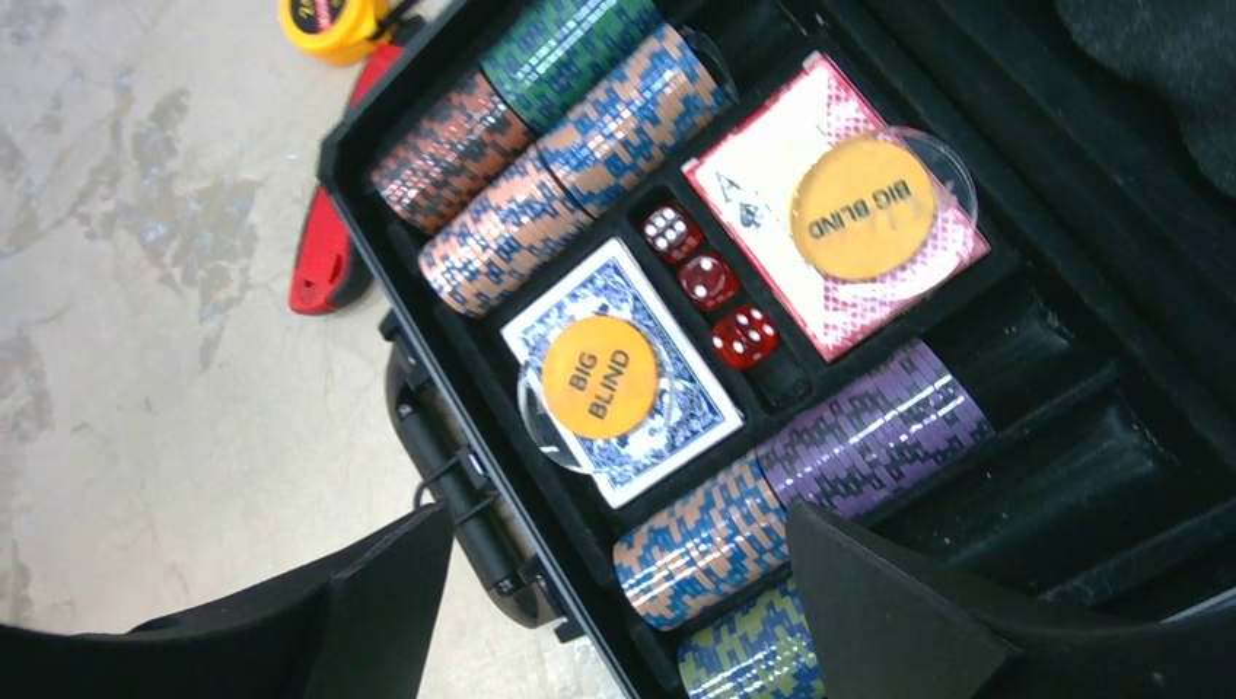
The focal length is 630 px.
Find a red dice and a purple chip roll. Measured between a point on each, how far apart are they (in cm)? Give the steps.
Red dice: at (744, 334), depth ≈ 23.3 cm
Purple chip roll: at (873, 440), depth ≈ 20.2 cm
Gap across the image ≈ 5.0 cm
Depth gap = 23.3 − 20.2 = 3.1 cm
Total distance = √(gap across the image² + depth gap²) = √(5.0² + 3.1²) = 5.9 cm
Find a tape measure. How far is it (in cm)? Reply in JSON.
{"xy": [337, 29], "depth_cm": 31.5}
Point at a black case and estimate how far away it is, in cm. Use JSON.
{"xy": [1083, 510], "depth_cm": 21.2}
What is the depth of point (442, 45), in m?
0.26
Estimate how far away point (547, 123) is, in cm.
26.2
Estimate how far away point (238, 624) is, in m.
0.07
